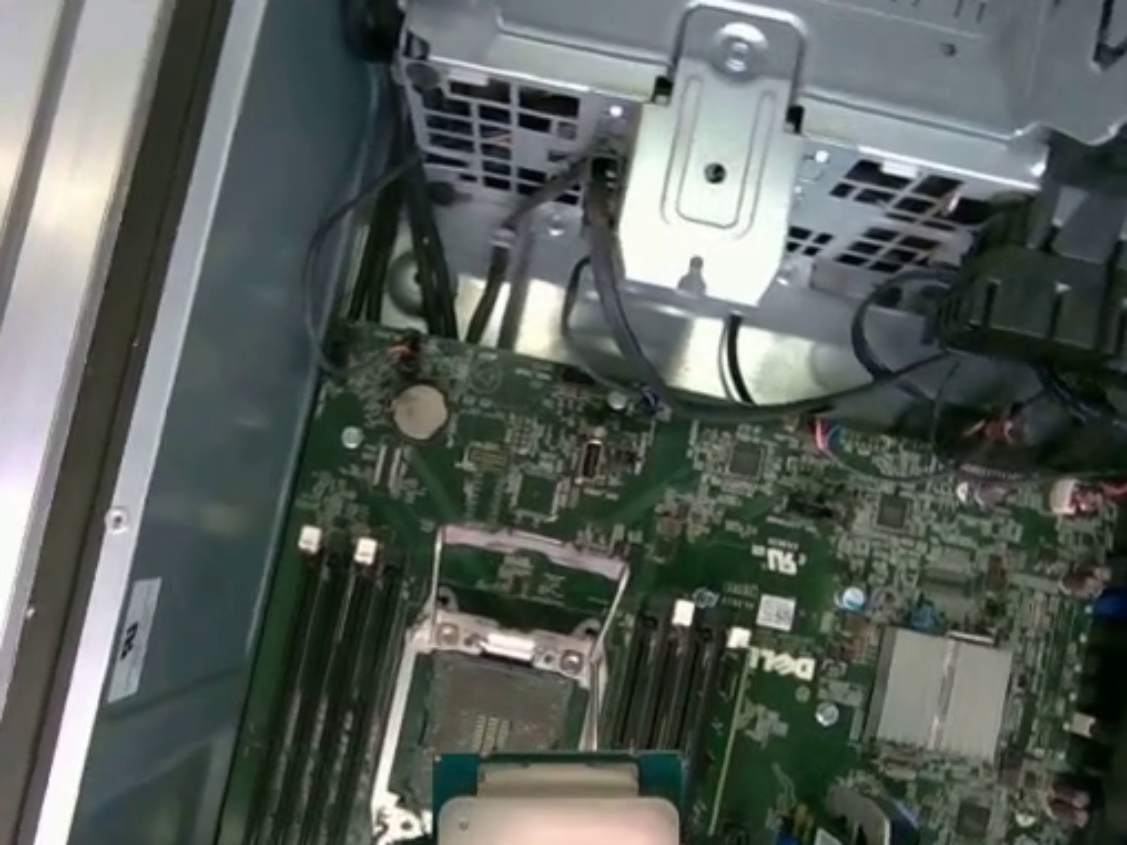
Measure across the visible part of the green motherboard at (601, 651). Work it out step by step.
Real size: about 30.0 cm
Opposite edges: (270, 624), (1075, 691)
Size in the image = sqrt((1075 - 270)^2 + (691 - 624)^2) = 808 px
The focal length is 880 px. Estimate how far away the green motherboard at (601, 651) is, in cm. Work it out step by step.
Distance = focal length * real size / size in the image = 880 * 30.0 / 808 = 32.7 cm
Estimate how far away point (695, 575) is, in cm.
32.8
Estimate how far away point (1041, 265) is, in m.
0.257
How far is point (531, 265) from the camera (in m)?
0.348
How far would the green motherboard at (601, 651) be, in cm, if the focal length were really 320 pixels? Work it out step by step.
Distance = focal length * real size / size in the image = 320 * 30.0 / 808 = 11.9 cm
